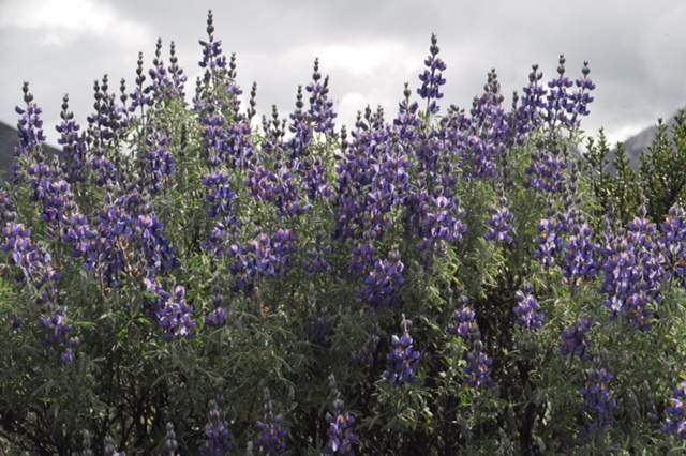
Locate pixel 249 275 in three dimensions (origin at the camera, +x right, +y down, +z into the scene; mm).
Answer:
(-464, 236, 4879)

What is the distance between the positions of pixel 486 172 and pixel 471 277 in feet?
2.30

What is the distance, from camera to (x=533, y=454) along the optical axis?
543 centimetres

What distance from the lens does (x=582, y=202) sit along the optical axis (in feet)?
20.5

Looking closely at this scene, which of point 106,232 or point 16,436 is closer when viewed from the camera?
point 106,232

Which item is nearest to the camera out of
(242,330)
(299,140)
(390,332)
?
(242,330)

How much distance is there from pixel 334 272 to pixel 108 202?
1.27 meters

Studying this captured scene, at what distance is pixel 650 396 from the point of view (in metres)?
4.57

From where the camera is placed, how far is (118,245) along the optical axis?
5.00m

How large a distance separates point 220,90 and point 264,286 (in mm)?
2825

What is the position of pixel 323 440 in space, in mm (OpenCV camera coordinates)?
(-109, 1172, 5438)

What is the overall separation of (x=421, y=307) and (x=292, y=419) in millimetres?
974

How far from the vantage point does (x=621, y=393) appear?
5074 mm

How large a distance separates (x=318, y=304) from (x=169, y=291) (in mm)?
892

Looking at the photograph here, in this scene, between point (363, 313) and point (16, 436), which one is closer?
point (363, 313)

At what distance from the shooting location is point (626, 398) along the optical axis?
5094 millimetres

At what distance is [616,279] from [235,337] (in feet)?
6.08

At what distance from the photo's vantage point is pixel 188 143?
22.5 ft

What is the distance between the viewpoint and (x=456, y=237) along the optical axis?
205 inches

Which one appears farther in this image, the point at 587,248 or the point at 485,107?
the point at 485,107

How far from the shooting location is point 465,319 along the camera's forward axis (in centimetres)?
500

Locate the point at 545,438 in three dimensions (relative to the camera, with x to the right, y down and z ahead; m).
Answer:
(1.09, 1.14, 5.32)

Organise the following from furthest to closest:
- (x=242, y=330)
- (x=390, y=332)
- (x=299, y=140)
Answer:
(x=299, y=140)
(x=390, y=332)
(x=242, y=330)
